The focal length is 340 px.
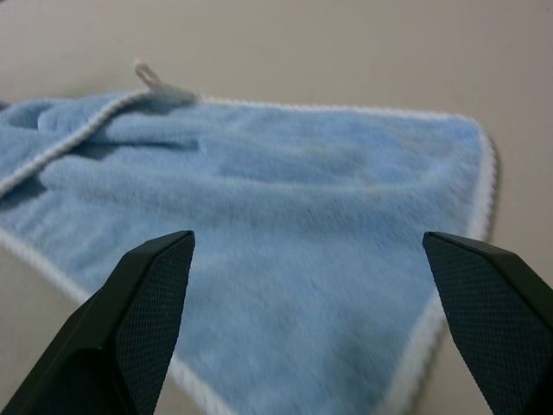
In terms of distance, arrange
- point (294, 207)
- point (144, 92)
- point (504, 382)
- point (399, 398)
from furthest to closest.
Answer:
point (144, 92), point (294, 207), point (399, 398), point (504, 382)

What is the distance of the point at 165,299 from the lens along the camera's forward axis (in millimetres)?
78

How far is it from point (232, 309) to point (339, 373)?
5.3 cm

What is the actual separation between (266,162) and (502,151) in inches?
5.15

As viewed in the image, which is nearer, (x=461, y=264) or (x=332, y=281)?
(x=461, y=264)

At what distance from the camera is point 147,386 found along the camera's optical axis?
0.220ft

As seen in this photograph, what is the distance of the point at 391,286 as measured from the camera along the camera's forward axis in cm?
14.9

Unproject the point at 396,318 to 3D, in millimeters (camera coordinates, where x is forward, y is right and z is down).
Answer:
(141, 51, 46)

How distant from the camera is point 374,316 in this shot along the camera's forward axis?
0.468 feet

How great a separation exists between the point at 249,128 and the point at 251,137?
0.020m

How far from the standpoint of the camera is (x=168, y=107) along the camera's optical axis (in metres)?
0.261

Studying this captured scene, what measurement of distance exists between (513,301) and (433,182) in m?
0.120

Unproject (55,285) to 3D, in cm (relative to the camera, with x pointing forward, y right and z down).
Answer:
(18.5, -11.8, 4.3)

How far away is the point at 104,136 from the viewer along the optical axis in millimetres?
241

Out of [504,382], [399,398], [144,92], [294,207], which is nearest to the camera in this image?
[504,382]

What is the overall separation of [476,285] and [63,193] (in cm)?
23.4

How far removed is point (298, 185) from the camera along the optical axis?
180mm

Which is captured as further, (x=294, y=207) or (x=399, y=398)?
(x=294, y=207)

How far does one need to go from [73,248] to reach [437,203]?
199 mm

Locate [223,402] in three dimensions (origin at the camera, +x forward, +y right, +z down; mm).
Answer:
(132, -19, 76)

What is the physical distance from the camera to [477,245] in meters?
0.083

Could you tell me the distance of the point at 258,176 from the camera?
0.649ft

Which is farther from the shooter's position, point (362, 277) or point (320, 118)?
point (320, 118)
